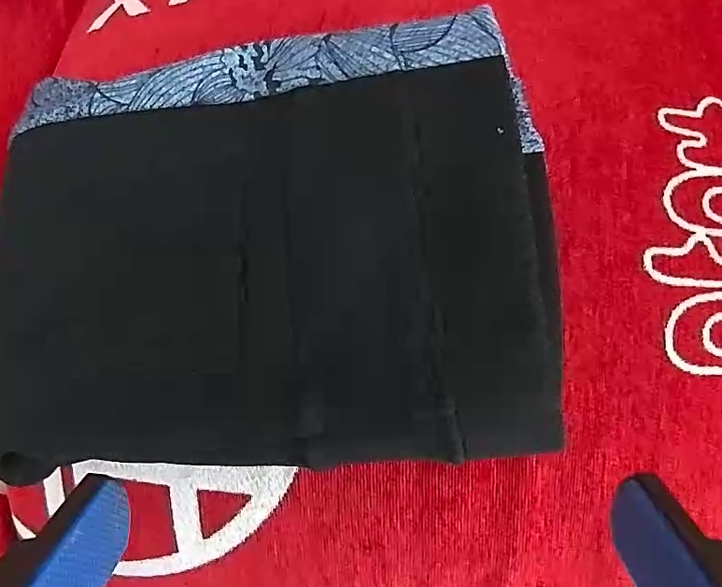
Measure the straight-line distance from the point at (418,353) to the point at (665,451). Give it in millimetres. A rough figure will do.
158 mm
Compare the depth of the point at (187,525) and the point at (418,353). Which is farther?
the point at (187,525)
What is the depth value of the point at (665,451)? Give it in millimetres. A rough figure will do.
264 mm
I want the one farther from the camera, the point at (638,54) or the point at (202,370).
the point at (638,54)
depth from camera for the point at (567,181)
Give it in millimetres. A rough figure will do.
297 mm
